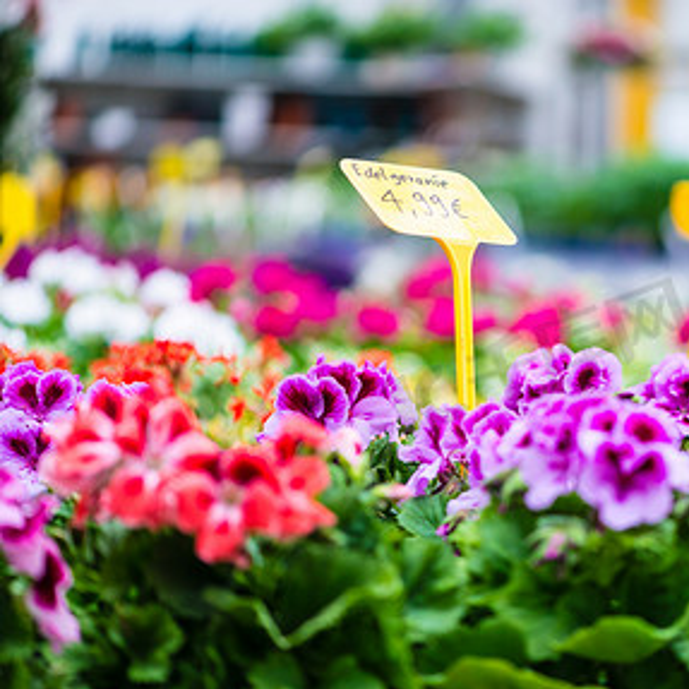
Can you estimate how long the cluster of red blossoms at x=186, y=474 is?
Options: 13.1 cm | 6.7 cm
13.1 cm
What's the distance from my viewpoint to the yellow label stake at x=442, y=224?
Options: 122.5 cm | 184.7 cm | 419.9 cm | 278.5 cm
122.5 cm
